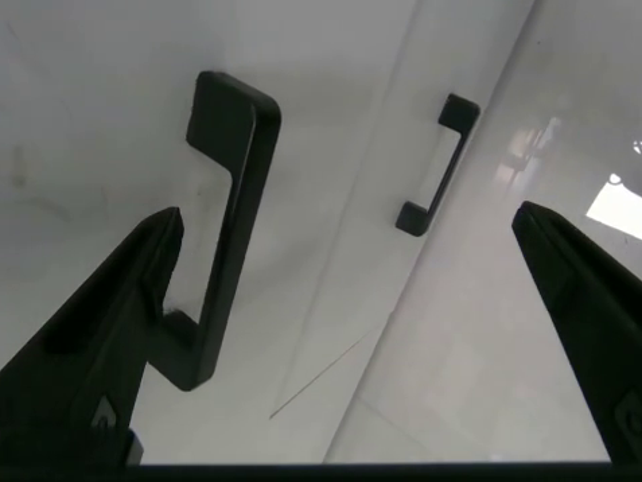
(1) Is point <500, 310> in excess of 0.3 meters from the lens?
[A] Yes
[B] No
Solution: A
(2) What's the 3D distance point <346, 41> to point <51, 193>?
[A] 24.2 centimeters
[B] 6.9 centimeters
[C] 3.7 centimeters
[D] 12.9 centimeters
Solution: D
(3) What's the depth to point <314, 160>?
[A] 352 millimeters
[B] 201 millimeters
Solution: B
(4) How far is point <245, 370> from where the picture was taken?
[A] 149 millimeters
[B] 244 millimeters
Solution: B
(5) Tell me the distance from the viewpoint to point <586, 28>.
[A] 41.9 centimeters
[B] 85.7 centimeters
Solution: A
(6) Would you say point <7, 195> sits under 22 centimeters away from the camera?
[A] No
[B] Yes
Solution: B
